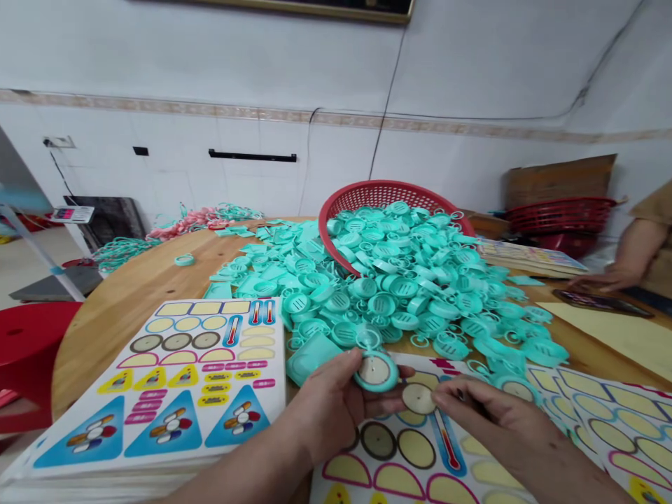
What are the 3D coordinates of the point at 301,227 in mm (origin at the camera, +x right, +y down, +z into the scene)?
(-115, -106, 701)

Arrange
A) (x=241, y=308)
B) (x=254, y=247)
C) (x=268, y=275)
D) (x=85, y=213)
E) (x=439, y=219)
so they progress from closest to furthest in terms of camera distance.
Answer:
1. (x=241, y=308)
2. (x=268, y=275)
3. (x=439, y=219)
4. (x=254, y=247)
5. (x=85, y=213)

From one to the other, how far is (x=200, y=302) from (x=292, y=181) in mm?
1357

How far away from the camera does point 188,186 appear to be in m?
1.374

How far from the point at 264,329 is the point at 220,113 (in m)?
1.583

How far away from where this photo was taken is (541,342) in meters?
0.407

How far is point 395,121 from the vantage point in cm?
142.1

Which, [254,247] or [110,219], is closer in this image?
[254,247]

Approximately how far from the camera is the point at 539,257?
0.824 m

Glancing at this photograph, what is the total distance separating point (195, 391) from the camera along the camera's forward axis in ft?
0.727

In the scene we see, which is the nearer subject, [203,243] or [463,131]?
[203,243]

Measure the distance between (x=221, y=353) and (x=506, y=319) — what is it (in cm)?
53.0

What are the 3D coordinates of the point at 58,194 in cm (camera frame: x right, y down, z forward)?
(-178.4, -49.8, 122.7)

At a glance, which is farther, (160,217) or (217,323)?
(160,217)

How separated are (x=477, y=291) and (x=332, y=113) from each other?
4.866 feet

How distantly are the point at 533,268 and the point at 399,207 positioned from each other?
53.8cm

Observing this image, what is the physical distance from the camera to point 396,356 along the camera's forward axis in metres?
0.349

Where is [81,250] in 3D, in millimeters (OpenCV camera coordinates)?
(-1993, -18, 1495)

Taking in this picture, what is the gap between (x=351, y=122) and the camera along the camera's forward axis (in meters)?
1.365

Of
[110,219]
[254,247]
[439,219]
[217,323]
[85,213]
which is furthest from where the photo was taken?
[110,219]

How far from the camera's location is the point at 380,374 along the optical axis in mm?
223

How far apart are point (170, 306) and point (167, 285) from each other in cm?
12.9

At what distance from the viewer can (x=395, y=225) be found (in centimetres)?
52.2
